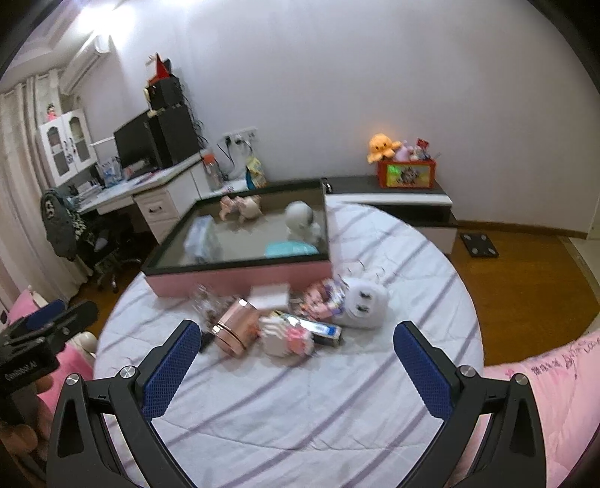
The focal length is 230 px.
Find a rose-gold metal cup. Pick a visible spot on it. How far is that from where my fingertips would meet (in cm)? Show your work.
Where the fingertips would meet: pixel (297, 321), depth ≈ 12.9 cm
Rose-gold metal cup: pixel (236, 329), depth ≈ 22.3 cm
Ahead = object depth - fingertip depth = 22.3 - 12.9 = 9.4 cm
Right of the fingertips ≈ -6.1 cm
Down from the fingertips ≈ 3.7 cm
Straight-line distance = sqrt(ahead^2 + right^2 + down^2) = sqrt(9.4^2 + (-6.1)^2 + 3.7^2) = 11.8 cm
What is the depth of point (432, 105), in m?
0.968
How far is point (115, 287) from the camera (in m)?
1.490
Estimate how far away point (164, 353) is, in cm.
7.4
